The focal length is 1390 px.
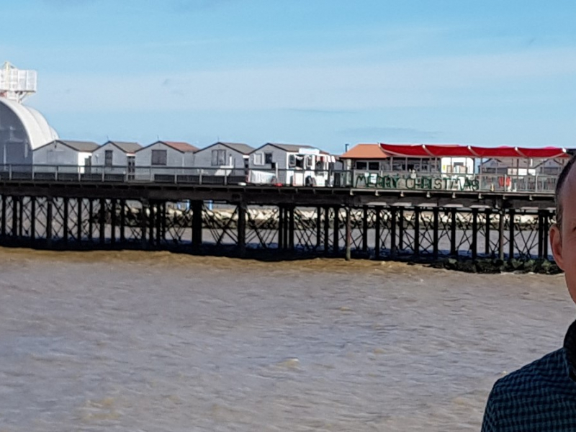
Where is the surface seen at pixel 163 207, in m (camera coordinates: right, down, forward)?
(-5.67, -0.41, 63.93)

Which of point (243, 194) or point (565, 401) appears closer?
point (565, 401)

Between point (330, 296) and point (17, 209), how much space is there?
114ft

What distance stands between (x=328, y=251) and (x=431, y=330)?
25.4 m

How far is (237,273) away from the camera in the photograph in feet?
152

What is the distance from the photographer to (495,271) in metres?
47.9

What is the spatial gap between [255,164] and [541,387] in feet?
223

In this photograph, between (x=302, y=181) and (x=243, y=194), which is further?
(x=302, y=181)

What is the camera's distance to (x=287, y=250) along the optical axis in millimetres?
55461

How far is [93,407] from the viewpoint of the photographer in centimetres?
1923

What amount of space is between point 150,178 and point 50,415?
38307 millimetres

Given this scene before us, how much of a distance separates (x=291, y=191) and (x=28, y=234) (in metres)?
31.1

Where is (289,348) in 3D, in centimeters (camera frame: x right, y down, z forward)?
(2, 250, 2640)

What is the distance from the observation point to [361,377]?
2244 centimetres

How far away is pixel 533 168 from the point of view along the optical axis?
61736 millimetres

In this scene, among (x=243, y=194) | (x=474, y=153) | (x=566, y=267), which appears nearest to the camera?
(x=566, y=267)

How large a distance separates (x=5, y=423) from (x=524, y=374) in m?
15.8

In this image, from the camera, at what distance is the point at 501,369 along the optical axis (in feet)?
76.5

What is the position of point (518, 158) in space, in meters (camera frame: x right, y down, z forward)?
(10.69, -2.66, 63.89)

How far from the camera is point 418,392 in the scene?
68.6ft

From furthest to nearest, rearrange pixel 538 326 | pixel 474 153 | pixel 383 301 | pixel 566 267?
1. pixel 474 153
2. pixel 383 301
3. pixel 538 326
4. pixel 566 267

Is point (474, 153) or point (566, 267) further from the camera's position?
point (474, 153)

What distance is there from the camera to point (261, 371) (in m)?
23.0
